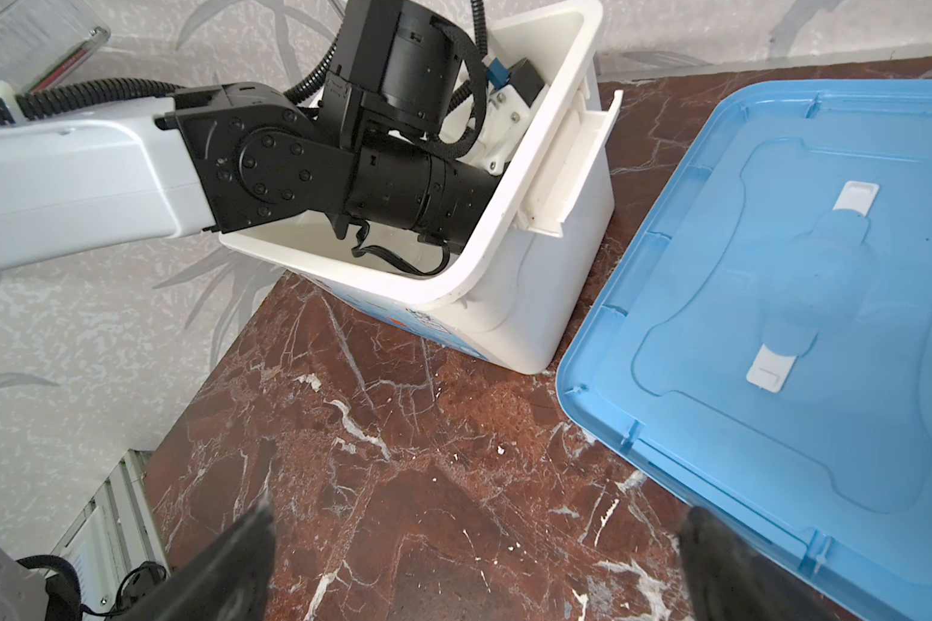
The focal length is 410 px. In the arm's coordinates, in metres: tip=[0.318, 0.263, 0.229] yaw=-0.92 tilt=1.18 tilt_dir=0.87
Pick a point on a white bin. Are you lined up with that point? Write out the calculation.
White bin: at (496, 305)
Going straight down, the gripper lands at: (640, 584)
Offset right in the image ~ -0.036 m
Offset up in the image ~ 0.138 m
Image right, in the arm's axes = (cos(yaw), sin(yaw)) = (cos(-0.92), sin(-0.92)) = (0.606, -0.796)
Image up, in the arm's axes = (-sin(yaw), cos(yaw)) = (0.796, 0.606)
Move = offset right * image right + offset up * image up = -0.036 * (0.606, -0.796) + 0.138 * (0.796, 0.606) = (0.088, 0.112) m
Goal = tip + move = (0.318, 0.263) + (0.088, 0.112) = (0.406, 0.375) m
Distance to move = sqrt(0.088**2 + 0.112**2) = 0.142 m
Lined up (within 0.02 m)? 0.142 >= 0.02, so no
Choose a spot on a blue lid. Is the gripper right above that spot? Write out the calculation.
Blue lid: at (880, 305)
Going straight down, the gripper lands at: (640, 584)
Offset right in the image ~ 0.182 m
Offset up in the image ~ 0.128 m
Image right, in the arm's axes = (cos(yaw), sin(yaw)) = (cos(-0.92), sin(-0.92)) = (0.606, -0.796)
Image up, in the arm's axes = (-sin(yaw), cos(yaw)) = (0.796, 0.606)
Move = offset right * image right + offset up * image up = 0.182 * (0.606, -0.796) + 0.128 * (0.796, 0.606) = (0.212, -0.067) m
Goal = tip + move = (0.318, 0.263) + (0.212, -0.067) = (0.530, 0.196) m
Distance to move = sqrt(0.212**2 + (-0.067)**2) = 0.222 m
Lined up (within 0.02 m)? 0.222 >= 0.02, so no
